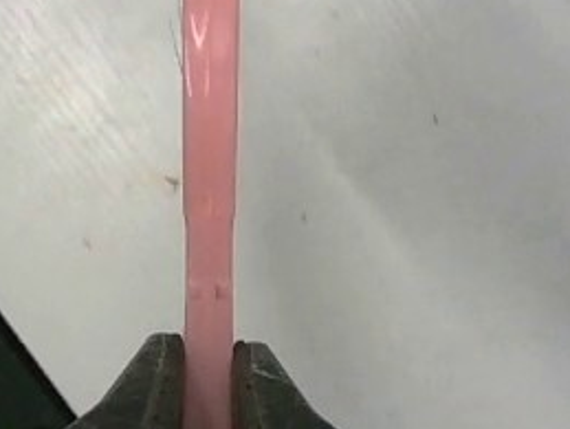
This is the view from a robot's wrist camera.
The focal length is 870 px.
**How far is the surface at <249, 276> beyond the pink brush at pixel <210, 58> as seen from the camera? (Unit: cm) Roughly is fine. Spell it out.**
twenty-four centimetres

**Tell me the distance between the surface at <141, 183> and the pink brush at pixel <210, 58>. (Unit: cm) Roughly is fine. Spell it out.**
twenty-four centimetres

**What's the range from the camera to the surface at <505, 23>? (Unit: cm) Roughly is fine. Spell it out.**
thirty-seven centimetres

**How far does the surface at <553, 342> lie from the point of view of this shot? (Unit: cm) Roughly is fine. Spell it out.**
forty centimetres

